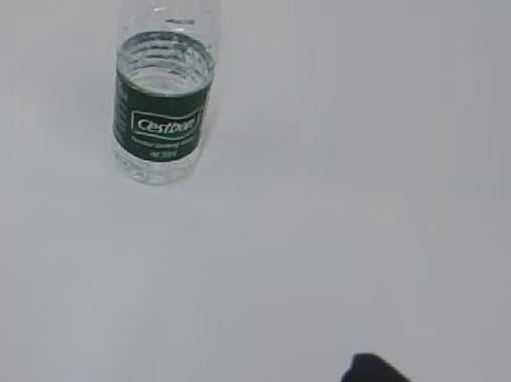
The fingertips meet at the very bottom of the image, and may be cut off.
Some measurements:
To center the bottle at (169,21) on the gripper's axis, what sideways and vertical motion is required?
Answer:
right: 1 centimeter; up: 3 centimeters
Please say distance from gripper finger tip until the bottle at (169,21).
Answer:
28 centimeters
